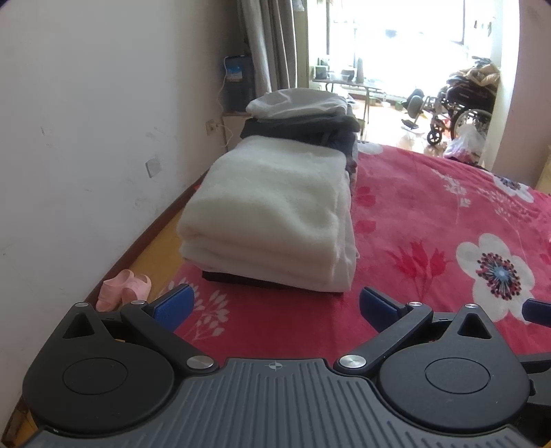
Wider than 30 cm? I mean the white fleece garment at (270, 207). Nope
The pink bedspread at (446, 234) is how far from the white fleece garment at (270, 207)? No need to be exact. Approximately 42 cm
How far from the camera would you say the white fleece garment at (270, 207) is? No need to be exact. Approximately 31 cm
